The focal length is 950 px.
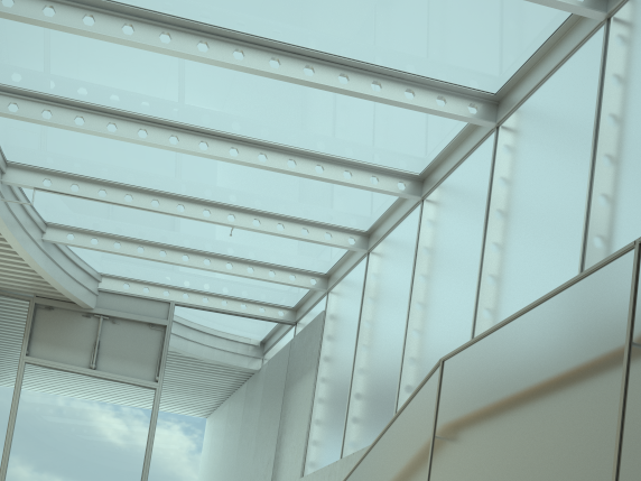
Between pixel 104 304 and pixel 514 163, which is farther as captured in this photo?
pixel 104 304

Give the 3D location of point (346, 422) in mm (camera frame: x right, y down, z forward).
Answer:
(320, 2106, 11317)

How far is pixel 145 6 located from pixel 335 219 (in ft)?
13.8

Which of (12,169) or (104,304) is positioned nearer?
(12,169)

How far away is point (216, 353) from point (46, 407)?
2682 mm

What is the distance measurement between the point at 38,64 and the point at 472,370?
20.7ft

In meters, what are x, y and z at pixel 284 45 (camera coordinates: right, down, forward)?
(-0.30, -1.51, 8.64)

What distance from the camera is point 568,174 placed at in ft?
24.5

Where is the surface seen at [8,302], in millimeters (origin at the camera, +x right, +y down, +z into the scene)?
(-4513, 873, 14098)

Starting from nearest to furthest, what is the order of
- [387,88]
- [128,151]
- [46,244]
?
[387,88]
[128,151]
[46,244]

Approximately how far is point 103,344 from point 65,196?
3059mm

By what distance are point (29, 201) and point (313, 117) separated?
14.2ft

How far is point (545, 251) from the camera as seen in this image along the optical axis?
7.48 metres

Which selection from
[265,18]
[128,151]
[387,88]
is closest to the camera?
[265,18]

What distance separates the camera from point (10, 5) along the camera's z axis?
333 inches

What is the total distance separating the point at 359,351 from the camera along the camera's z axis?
11551mm

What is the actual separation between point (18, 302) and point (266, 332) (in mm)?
3696

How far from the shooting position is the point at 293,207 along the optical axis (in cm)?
1172

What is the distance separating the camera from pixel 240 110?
9.72 metres

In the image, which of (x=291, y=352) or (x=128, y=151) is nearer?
(x=128, y=151)

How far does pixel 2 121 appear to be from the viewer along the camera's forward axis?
1032cm

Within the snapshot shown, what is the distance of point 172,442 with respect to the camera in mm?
14036

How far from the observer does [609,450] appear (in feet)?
9.74
